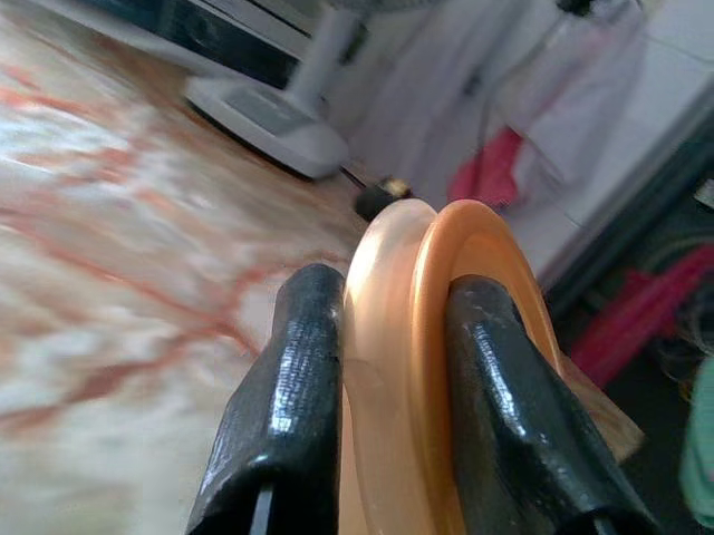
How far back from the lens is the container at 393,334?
It's roughly 8 centimeters from the lens.
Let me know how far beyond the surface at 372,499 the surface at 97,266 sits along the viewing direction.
Approximately 19 centimeters.
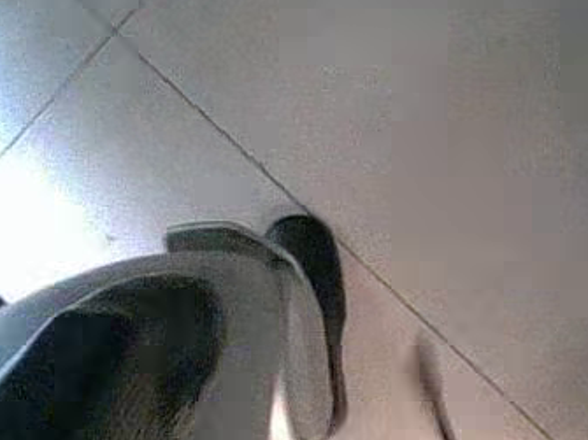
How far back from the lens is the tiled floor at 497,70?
It's roughly 58 centimeters from the lens.
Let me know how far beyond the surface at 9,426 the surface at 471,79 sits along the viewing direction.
Approximately 52 centimeters.
